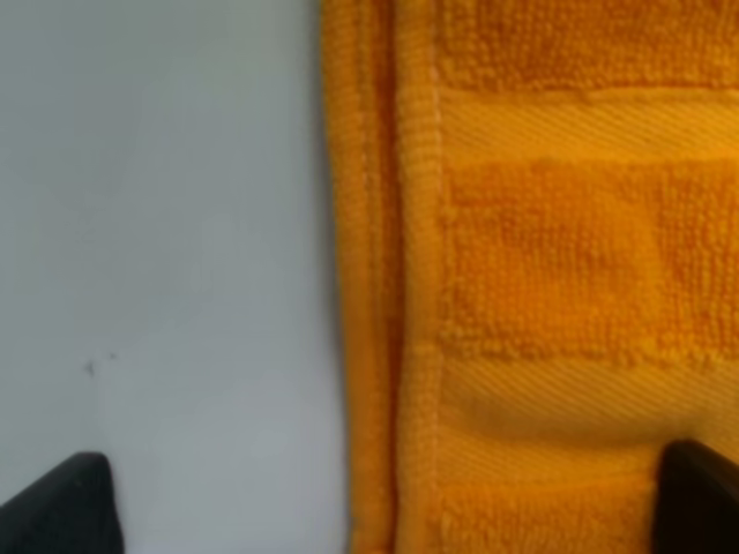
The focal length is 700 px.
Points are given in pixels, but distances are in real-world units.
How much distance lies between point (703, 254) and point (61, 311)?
0.330ft

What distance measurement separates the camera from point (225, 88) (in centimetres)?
10.2

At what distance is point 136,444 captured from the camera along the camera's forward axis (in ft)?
0.406

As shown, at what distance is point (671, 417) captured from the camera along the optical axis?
0.358 ft

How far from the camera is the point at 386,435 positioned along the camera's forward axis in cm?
11.5

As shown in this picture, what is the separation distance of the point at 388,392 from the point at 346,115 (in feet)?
0.143

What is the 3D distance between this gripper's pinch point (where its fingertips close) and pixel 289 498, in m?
0.020

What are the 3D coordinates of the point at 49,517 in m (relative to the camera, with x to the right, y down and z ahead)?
(-0.043, 0.032, 0.096)

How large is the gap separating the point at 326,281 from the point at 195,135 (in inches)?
1.16

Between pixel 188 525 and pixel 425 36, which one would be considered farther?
pixel 188 525

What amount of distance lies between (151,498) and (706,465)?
3.63 inches

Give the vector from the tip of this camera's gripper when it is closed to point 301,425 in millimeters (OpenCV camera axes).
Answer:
(-15, -5, 1)

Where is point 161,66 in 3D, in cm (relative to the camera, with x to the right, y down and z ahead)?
(-3.0, -3.0, 10.2)

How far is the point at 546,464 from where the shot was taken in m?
0.113

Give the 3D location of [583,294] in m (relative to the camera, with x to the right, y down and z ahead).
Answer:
(0.032, 0.003, 0.106)

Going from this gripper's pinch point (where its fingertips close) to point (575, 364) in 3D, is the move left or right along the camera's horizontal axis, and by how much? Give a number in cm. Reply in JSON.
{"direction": "right", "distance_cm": 2.8}

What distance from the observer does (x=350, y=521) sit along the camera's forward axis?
12.7 cm

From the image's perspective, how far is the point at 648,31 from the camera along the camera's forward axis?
0.096 metres

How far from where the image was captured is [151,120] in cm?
10.5

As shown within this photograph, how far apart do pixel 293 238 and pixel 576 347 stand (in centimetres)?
4.6

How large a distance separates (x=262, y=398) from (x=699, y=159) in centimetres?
7.7

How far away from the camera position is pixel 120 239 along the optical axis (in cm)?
11.1
